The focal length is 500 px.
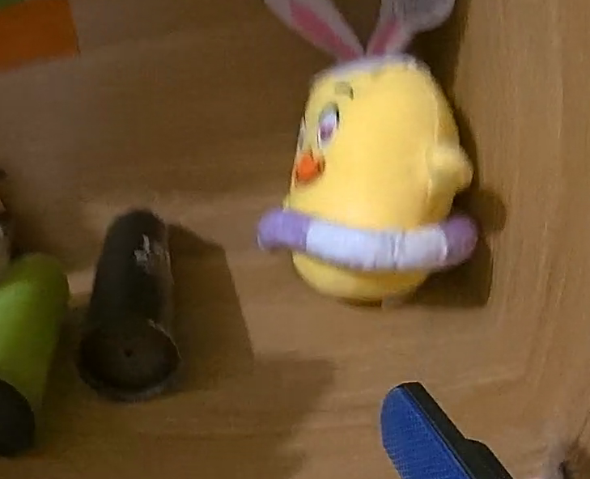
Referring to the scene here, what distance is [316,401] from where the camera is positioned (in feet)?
0.960

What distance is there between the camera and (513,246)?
0.313 m

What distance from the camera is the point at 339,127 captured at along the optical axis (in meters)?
0.337

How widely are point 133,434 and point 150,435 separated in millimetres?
12

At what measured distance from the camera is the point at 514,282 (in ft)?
1.034

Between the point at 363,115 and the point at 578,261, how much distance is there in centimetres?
16.9

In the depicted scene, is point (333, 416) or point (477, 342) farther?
point (477, 342)

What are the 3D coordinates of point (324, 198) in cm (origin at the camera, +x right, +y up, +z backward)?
(2.1, 2.7, -33.7)

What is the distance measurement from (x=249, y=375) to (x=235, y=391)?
1.8 cm

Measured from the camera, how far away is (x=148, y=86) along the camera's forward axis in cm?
43.8

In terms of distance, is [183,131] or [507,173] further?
[183,131]

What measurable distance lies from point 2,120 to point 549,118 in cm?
47.7

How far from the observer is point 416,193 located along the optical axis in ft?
1.050

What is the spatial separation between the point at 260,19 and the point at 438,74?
16.5 centimetres

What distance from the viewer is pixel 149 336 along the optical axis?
290 millimetres

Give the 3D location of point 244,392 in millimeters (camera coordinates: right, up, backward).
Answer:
(-29, -96, -302)

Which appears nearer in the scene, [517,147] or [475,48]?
[517,147]

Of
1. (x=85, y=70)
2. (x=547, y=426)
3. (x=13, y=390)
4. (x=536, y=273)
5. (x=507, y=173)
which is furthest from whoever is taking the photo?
(x=85, y=70)

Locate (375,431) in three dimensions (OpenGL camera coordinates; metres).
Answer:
(0.050, -0.106, -0.266)

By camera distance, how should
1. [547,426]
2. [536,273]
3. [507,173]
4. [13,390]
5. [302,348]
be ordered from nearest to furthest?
[13,390]
[547,426]
[536,273]
[507,173]
[302,348]

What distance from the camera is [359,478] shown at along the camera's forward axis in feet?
0.773

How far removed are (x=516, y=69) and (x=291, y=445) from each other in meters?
0.255

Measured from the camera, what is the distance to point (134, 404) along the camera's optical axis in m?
0.292
